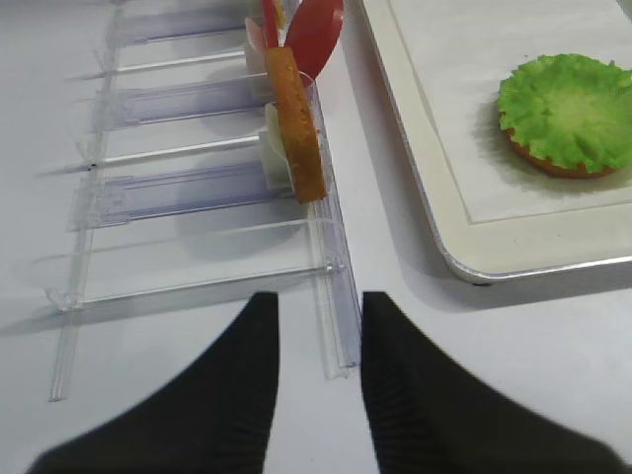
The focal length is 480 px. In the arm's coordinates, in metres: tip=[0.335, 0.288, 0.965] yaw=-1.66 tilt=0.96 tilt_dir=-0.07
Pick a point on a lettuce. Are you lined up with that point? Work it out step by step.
Lettuce: pixel (566, 108)
Where the gripper would land, going straight down: (327, 446)
Offset right in the image ≈ 0.197 m
Offset up in the image ≈ 0.242 m
Image right, in the arm's axes = (cos(yaw), sin(yaw)) = (cos(-1.66), sin(-1.66)) = (-0.089, -0.996)
Image up, in the arm's axes = (-sin(yaw), cos(yaw)) = (0.996, -0.089)
Move = offset right · image right + offset up · image up = 0.197 · (-0.089, -0.996) + 0.242 · (0.996, -0.089) = (0.223, -0.218) m
Target = tip + move = (0.335, 0.288) + (0.223, -0.218) = (0.558, 0.070) m
Distance to move = √(0.223² + (-0.218)²) = 0.312 m
Lined up (within 0.02 m)? 0.312 ≥ 0.02, so no
